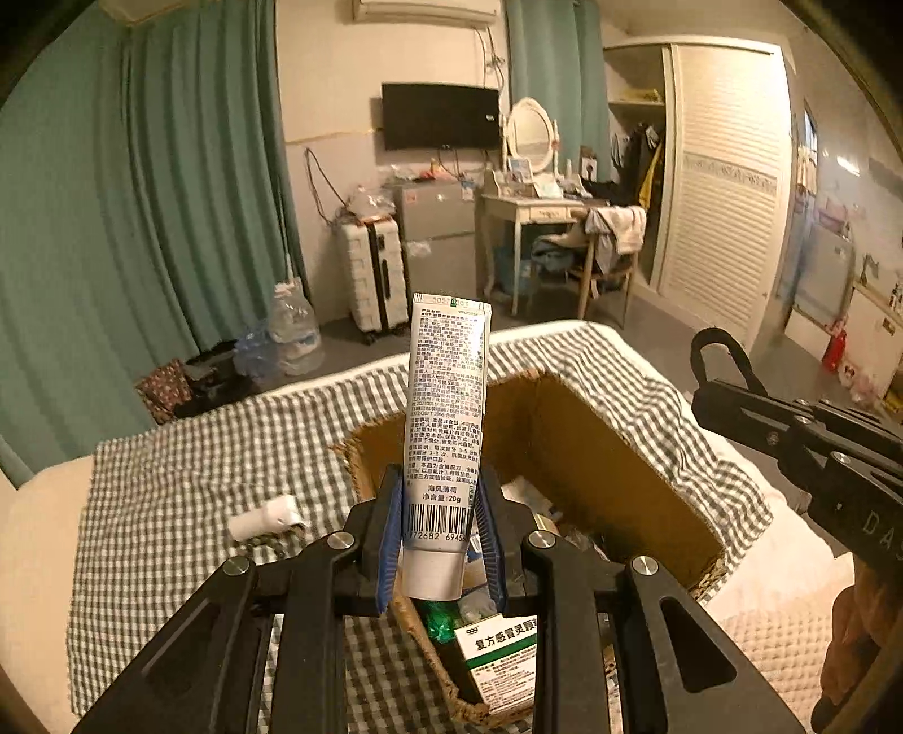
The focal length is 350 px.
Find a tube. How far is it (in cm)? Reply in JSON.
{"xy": [450, 330], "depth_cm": 13.0}
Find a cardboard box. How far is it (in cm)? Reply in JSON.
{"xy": [540, 434], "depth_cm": 39.8}
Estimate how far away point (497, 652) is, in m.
0.20
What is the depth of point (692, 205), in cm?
152.9
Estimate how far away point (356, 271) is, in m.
1.60
